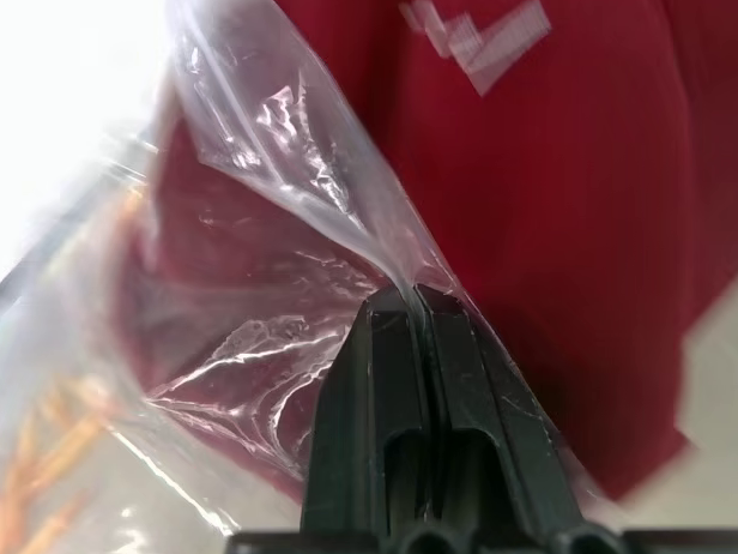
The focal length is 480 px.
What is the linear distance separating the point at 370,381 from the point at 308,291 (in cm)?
5.1

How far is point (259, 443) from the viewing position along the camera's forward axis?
0.368 feet

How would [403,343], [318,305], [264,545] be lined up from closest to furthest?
1. [264,545]
2. [403,343]
3. [318,305]

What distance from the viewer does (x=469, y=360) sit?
7.1 cm

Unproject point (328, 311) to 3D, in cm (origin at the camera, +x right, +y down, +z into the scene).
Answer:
(-1.0, 0.8, 11.1)

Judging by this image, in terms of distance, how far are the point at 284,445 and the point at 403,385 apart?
0.057m

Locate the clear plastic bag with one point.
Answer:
(271, 144)

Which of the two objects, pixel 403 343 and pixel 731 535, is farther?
pixel 403 343

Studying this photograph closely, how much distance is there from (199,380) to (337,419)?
0.243ft

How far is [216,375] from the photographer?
122 millimetres

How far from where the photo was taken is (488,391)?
0.218 feet

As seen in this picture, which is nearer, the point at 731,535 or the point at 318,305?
the point at 731,535

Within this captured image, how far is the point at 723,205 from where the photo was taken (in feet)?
0.358

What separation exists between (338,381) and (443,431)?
0.017 m

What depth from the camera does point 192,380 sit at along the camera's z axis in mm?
127

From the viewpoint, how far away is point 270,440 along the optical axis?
0.365 ft

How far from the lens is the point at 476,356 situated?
0.234 feet

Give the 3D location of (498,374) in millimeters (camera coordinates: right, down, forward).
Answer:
(19, 15, 70)
